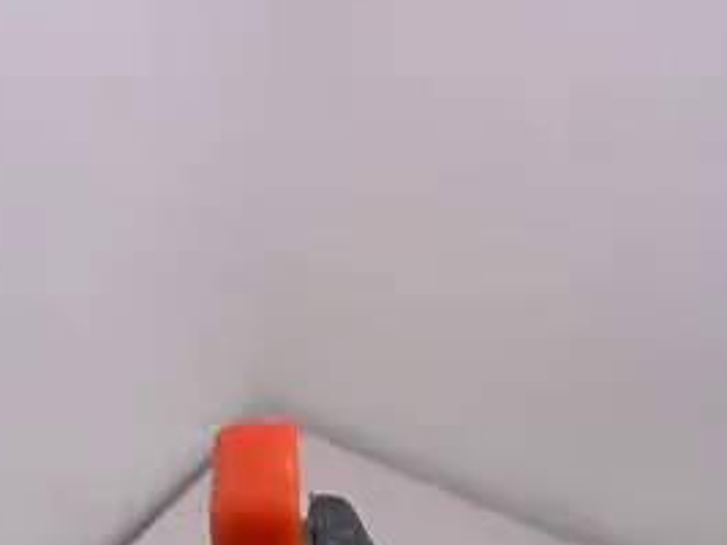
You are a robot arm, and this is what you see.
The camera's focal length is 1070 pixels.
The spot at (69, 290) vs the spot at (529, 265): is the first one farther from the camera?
nope
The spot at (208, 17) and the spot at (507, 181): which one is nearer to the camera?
Looking at the spot at (208, 17) and the spot at (507, 181), the camera sits closer to the spot at (208, 17).
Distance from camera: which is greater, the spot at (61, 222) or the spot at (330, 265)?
Given the spot at (61, 222) and the spot at (330, 265), the farther one from the lens is the spot at (330, 265).
